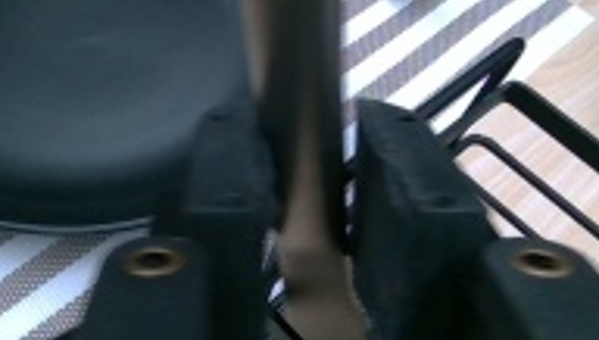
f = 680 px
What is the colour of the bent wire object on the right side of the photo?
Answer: Black
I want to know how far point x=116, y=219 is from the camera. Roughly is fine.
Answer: 23 cm.
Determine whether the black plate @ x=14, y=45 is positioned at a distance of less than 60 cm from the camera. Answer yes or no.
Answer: Yes.
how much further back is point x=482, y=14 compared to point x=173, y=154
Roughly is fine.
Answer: 9 cm.
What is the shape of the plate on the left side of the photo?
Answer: Round, with a curved edge
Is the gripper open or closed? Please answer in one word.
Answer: Open
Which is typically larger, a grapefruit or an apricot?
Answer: A grapefruit is typically larger than an apricot.
